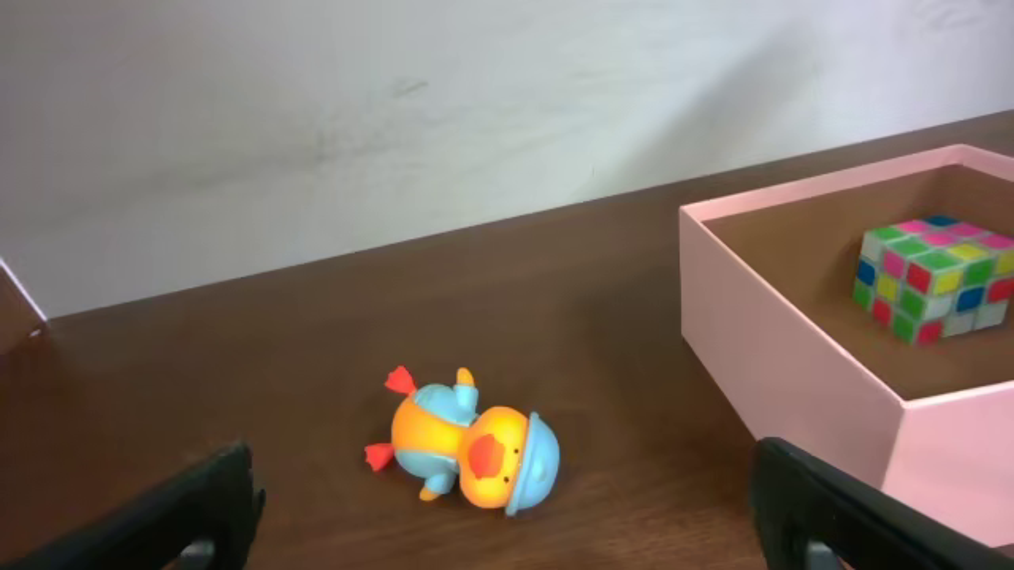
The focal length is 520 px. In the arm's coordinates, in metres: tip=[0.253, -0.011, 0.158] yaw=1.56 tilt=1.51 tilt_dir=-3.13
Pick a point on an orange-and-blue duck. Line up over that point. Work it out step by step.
Orange-and-blue duck: at (491, 450)
Where the gripper would land: below the image
Gap right in the image ≈ -0.034 m
Gap up in the image ≈ 0.124 m
Image right, in the arm's axes = (cos(yaw), sin(yaw)) = (cos(1.56), sin(1.56)) = (0.011, 1.000)
Image up, in the arm's axes = (-sin(yaw), cos(yaw)) = (-1.000, 0.011)
Move = gap right * image right + gap up * image up = -0.034 * (0.011, 1.000) + 0.124 * (-1.000, 0.011) = (-0.124, -0.033) m
Goal = tip + move = (0.253, -0.011) + (-0.124, -0.033) = (0.129, -0.044) m
Distance to move = sqrt((-0.124)^2 + (-0.033)^2) = 0.128 m
Lined up to begin with (within 0.02 m)? 0.128 >= 0.02, so no
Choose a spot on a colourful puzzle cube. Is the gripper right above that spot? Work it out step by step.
Colourful puzzle cube: at (935, 274)
Where the gripper would land: below the image
Gap right in the image ≈ 0.230 m
Gap up in the image ≈ 0.195 m
Image right, in the arm's axes = (cos(yaw), sin(yaw)) = (cos(1.56), sin(1.56)) = (0.011, 1.000)
Image up, in the arm's axes = (-sin(yaw), cos(yaw)) = (-1.000, 0.011)
Move = gap right * image right + gap up * image up = 0.230 * (0.011, 1.000) + 0.195 * (-1.000, 0.011) = (-0.192, 0.232) m
Goal = tip + move = (0.253, -0.011) + (-0.192, 0.232) = (0.061, 0.221) m
Distance to move = sqrt((-0.192)^2 + 0.232^2) = 0.301 m
Lined up (within 0.02 m)? 0.301 >= 0.02, so no
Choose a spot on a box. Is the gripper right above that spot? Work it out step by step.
Box: at (895, 409)
Where the gripper would land: below the image
Gap right in the image ≈ 0.124 m
Gap up in the image ≈ 0.068 m
Image right, in the arm's axes = (cos(yaw), sin(yaw)) = (cos(1.56), sin(1.56)) = (0.011, 1.000)
Image up, in the arm's axes = (-sin(yaw), cos(yaw)) = (-1.000, 0.011)
Move = gap right * image right + gap up * image up = 0.124 * (0.011, 1.000) + 0.068 * (-1.000, 0.011) = (-0.067, 0.125) m
Goal = tip + move = (0.253, -0.011) + (-0.067, 0.125) = (0.186, 0.114) m
Distance to move = sqrt((-0.067)^2 + 0.125^2) = 0.142 m
Lined up (within 0.02 m)? 0.142 >= 0.02, so no
